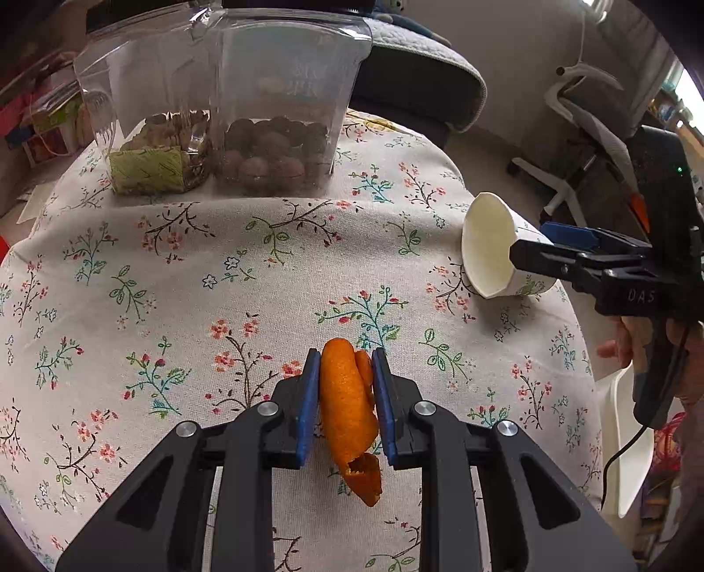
What's the distance from my viewpoint to the spot at [347, 319]? I need it in centimetres. Just the number.
15.5
From the spot at [539, 166], how far is the spot at [527, 364]? I need it in centimetres. Just the number.
138.0
Verify: the spot at [527, 364] has smaller depth from the camera than the spot at [168, 105]. Yes or no?
No
How far from the camera would you say the spot at [253, 108] is? I need it in centimetres. Just the number.
12.8
